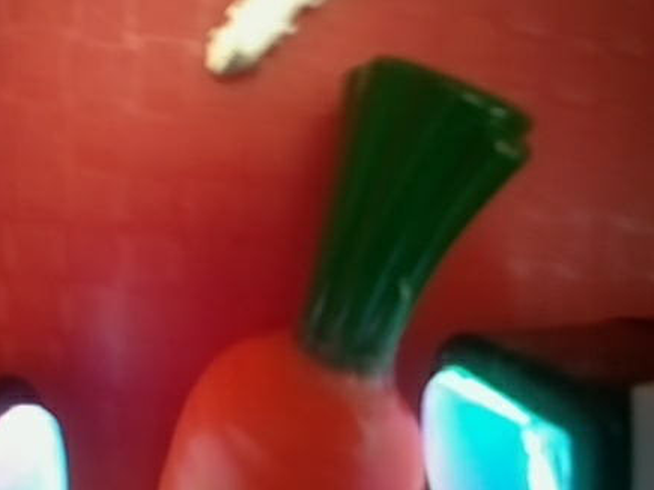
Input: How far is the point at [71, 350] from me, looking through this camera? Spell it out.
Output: seven centimetres
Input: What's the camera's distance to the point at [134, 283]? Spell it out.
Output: seven centimetres
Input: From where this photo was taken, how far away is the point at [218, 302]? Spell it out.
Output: seven centimetres
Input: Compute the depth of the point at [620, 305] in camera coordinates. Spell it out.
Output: eight centimetres
